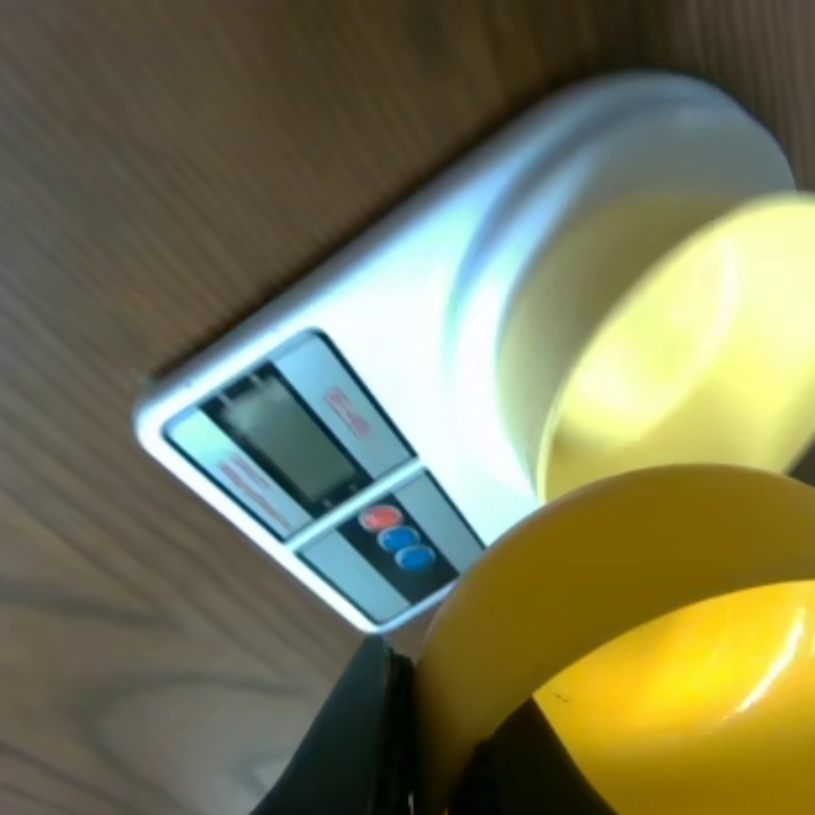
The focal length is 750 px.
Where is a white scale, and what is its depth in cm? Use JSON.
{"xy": [324, 423], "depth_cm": 23.0}
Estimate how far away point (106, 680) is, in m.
0.271
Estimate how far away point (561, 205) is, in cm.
20.6
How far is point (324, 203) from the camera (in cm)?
21.2
